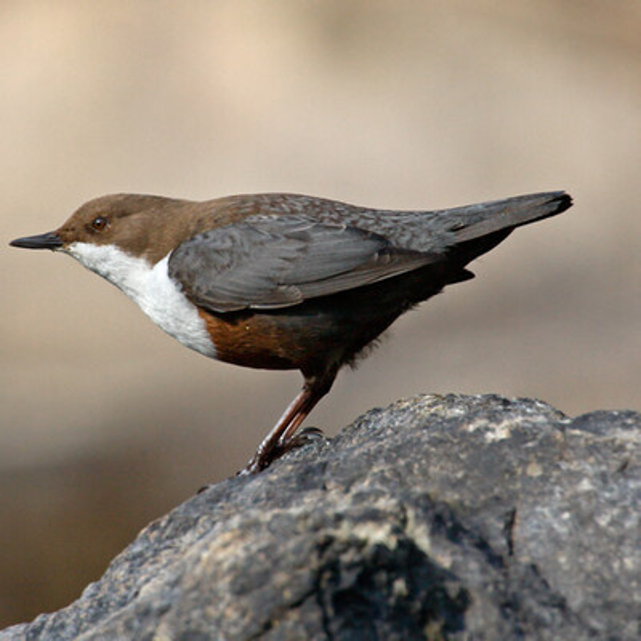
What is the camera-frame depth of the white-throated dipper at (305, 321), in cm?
435.9
